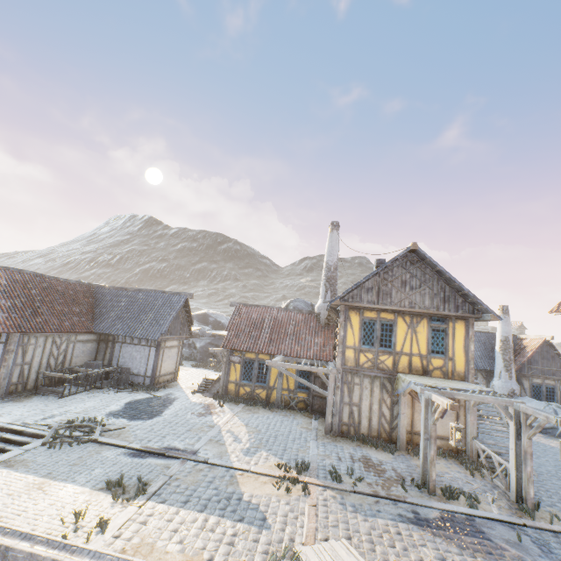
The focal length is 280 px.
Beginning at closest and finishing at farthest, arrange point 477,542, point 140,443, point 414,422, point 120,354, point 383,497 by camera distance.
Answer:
point 477,542 → point 383,497 → point 140,443 → point 414,422 → point 120,354

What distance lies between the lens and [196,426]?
11.9 meters

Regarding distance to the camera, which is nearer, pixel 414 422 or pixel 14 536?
pixel 14 536

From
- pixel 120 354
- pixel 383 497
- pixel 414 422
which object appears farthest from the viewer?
pixel 120 354

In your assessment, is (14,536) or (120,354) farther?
(120,354)

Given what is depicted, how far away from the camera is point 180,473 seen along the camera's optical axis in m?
8.23

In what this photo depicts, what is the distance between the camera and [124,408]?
1304 cm

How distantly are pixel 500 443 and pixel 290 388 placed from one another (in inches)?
386

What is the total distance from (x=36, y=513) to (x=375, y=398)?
1165cm

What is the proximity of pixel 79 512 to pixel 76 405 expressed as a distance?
847cm

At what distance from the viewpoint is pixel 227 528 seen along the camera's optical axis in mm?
6293

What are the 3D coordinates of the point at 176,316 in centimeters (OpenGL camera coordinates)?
(-706, -241, -1906)

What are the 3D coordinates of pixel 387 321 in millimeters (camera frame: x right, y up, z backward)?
(4995, -1912, -13156)

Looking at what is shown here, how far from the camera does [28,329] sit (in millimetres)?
13430

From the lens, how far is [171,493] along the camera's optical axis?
7.27 m

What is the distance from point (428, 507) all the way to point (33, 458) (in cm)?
1146

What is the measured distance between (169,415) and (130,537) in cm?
741

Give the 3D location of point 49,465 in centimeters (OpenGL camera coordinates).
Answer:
(-654, -525, -794)

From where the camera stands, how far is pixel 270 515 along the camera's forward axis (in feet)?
22.5

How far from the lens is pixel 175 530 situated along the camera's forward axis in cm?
605

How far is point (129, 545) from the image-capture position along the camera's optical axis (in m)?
5.53

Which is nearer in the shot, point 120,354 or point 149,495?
point 149,495

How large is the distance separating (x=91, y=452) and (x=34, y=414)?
459 cm
